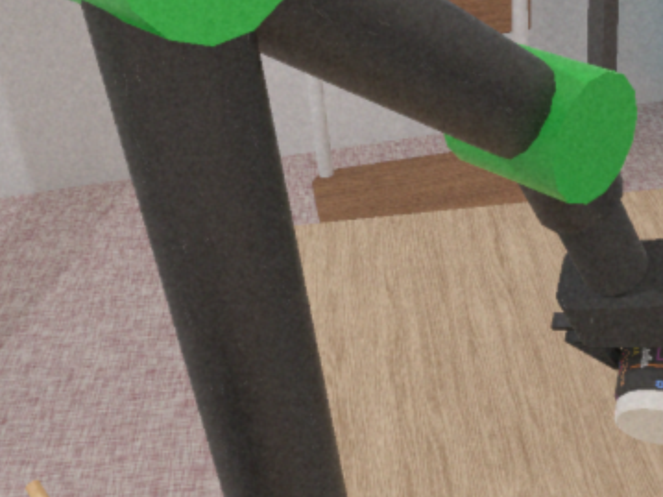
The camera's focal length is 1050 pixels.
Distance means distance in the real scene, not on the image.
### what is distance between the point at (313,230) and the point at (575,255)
about 0.794 meters

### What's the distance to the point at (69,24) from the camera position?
about 2.788 meters

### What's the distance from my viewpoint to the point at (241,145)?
about 0.387 meters

